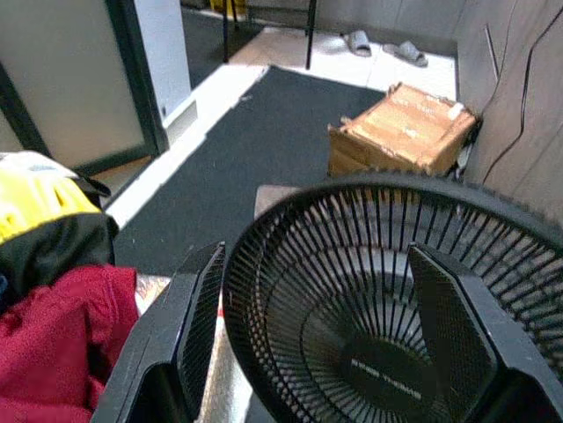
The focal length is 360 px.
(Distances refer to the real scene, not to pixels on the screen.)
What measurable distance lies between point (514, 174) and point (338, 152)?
43.8 cm

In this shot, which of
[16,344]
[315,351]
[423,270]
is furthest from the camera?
[315,351]

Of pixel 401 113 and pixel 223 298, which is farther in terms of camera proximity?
pixel 401 113

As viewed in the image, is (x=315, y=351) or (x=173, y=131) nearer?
(x=315, y=351)

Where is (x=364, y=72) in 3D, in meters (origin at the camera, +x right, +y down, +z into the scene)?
(0.365, -0.595, 1.564)

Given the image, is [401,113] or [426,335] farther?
[401,113]

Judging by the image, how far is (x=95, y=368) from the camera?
0.23m

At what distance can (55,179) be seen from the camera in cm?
32.0

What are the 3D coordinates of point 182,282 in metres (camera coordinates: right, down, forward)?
(-0.024, 0.018, 0.085)

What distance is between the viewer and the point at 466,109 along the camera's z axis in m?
1.01

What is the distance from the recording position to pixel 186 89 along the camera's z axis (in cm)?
114.1

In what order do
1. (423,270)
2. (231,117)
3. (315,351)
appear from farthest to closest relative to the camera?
(231,117) → (315,351) → (423,270)

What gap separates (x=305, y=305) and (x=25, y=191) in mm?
259

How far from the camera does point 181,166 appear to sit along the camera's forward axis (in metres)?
1.09

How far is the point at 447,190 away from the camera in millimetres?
209

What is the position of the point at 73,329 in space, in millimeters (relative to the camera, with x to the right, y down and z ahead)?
(-131, 77, 219)

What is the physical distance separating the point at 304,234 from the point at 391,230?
0.233 feet

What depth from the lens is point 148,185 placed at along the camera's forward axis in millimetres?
1038

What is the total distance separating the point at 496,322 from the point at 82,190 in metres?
0.36

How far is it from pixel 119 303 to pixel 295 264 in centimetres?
13.7

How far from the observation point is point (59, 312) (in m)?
0.22

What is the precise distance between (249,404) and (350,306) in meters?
0.49

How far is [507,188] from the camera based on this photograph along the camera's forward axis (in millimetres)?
730
